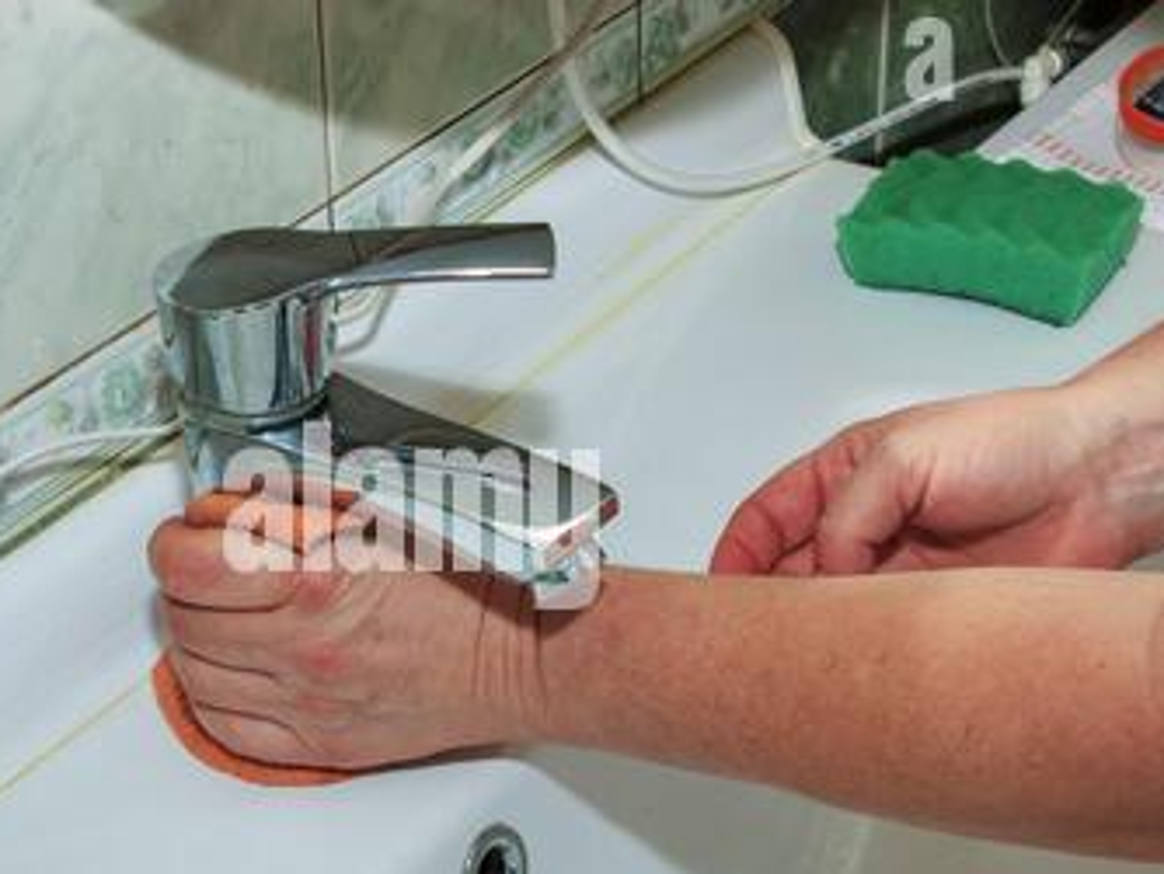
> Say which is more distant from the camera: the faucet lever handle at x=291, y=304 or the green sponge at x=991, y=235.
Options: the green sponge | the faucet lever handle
the green sponge
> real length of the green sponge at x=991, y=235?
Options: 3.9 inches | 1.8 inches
3.9 inches
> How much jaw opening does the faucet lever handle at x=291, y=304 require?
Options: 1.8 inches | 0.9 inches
1.8 inches
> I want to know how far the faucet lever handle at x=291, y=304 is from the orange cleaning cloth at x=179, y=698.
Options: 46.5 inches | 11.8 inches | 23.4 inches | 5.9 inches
5.9 inches
